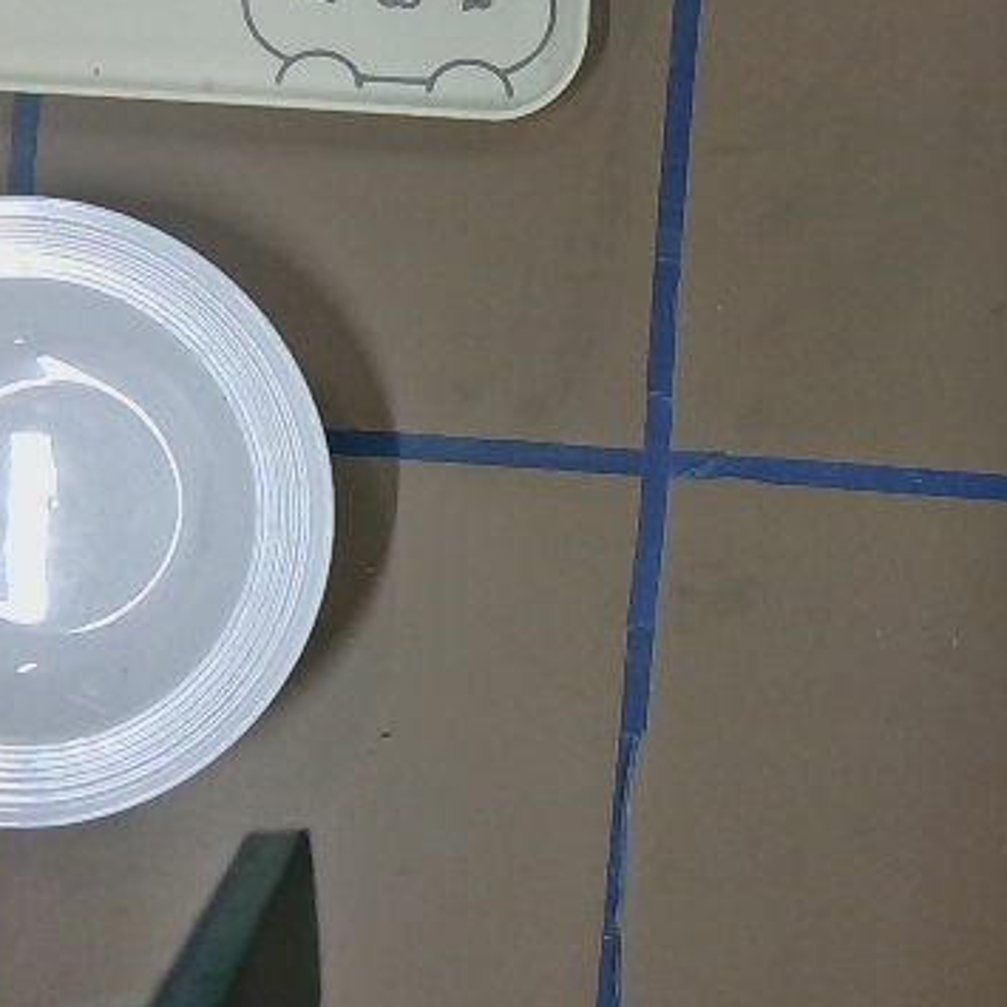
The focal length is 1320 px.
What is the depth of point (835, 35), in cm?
49.5
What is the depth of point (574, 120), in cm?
49.4
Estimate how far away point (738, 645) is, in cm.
49.9
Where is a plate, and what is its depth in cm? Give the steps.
Location: (21, 477)
Opposite edges: (17, 199), (17, 824)
Span in pixels = 824 - 199 = 625 px
Real span ≈ 22.0 cm
Depth = focal length × real span / span in pixels = 1320 × 22.0 / 625 = 46.5 cm
